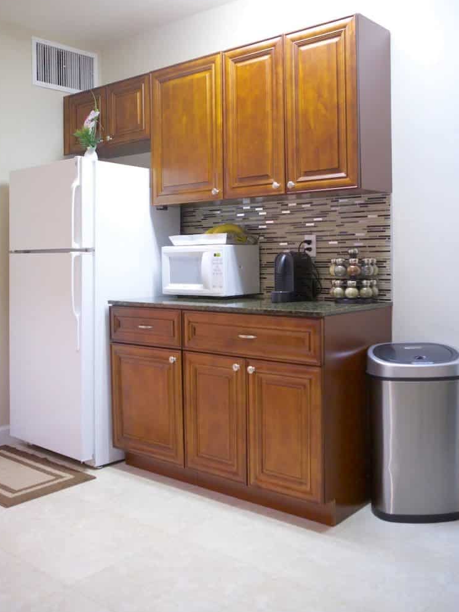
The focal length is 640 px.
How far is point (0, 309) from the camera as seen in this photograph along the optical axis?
12.8 ft

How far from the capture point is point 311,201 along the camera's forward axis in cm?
327

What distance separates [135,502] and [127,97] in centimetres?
226

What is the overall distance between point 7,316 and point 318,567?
2.52m

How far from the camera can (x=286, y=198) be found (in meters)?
3.31

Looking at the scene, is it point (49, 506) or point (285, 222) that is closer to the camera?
point (49, 506)

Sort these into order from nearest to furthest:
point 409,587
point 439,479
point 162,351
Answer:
point 409,587 < point 439,479 < point 162,351

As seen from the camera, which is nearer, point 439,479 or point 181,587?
point 181,587

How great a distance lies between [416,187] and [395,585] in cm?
170

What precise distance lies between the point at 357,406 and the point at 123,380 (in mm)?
1244

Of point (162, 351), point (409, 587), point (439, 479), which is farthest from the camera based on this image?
point (162, 351)

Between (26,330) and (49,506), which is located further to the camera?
(26,330)

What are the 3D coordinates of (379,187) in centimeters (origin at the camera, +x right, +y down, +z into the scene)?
(68, -54, 291)

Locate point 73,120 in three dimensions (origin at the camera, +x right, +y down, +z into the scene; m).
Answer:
(-0.99, -1.18, 4.10)

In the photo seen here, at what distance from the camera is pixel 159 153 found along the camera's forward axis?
352cm

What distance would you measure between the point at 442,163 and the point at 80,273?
5.98ft

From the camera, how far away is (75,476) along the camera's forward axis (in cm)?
326

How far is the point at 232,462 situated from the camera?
2879 millimetres

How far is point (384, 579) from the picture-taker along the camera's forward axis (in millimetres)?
2168

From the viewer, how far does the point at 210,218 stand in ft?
12.5

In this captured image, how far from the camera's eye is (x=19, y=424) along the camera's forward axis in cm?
375

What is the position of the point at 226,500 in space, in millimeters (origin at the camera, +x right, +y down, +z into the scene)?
(-13, 883, 2926)

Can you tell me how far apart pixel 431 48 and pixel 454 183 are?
24.2 inches
